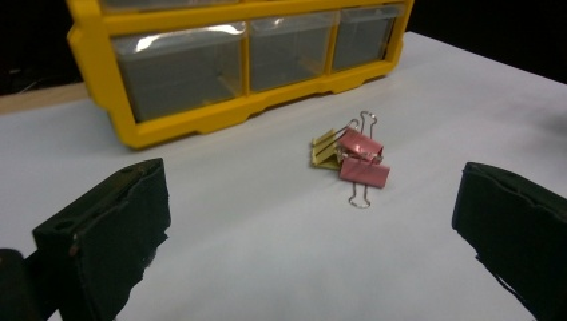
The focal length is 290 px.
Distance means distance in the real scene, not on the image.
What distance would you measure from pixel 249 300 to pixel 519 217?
155 mm

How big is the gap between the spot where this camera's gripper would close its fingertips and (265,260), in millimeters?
111

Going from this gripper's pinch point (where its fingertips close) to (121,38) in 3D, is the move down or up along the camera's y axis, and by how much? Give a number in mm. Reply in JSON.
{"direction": "up", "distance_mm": 102}

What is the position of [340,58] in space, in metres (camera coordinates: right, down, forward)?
(0.075, -0.136, 0.383)

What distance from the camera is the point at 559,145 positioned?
340mm

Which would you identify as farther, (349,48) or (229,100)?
(349,48)

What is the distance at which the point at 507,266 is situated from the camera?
0.074 meters

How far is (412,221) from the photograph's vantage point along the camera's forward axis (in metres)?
0.239

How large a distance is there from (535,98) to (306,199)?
0.423 metres

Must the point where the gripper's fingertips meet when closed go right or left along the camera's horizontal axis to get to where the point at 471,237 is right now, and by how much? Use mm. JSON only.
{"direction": "right", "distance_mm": 45}

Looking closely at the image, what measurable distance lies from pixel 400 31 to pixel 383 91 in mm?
87

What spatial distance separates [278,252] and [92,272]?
0.526 feet

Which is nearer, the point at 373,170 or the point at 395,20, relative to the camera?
the point at 373,170

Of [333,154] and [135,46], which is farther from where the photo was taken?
[333,154]

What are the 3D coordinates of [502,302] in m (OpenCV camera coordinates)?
(0.145, 0.094, 0.191)

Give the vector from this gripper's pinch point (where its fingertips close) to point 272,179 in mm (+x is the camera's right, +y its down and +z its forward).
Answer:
(-20, 10, 151)

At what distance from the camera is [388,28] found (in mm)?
405

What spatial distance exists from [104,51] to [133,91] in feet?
0.143

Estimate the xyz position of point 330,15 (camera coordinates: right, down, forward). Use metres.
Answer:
(0.053, -0.162, 0.322)

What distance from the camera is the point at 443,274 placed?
20.4 centimetres

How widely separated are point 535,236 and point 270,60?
11.55 inches

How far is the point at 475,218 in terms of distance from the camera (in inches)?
3.24

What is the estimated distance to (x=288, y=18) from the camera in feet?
0.962

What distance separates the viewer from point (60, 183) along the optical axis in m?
0.243

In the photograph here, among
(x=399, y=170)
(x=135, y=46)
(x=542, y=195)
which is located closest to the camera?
(x=542, y=195)

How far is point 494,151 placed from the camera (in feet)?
1.058

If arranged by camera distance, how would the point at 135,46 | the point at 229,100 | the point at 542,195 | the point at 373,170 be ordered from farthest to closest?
the point at 229,100, the point at 373,170, the point at 135,46, the point at 542,195
